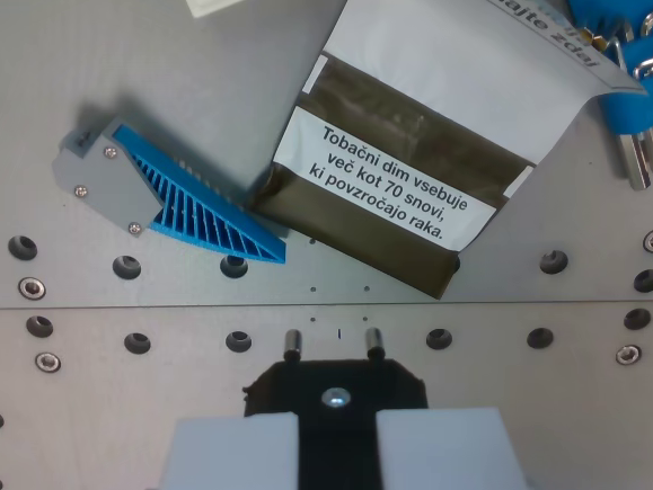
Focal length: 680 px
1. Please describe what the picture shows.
A brown and white pouch bearing a printed tobacco smoke warning lies on a grey metal surface with holes, beside a blue ribbed piece with a grey mount, with blue and metallic items at the upper right and part of a black and pale device at the bottom edge.
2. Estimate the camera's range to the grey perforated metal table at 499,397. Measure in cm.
50.8
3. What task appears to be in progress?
No specific task is evident.
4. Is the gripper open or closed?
This cannot be determined from the visible part of the gripper.
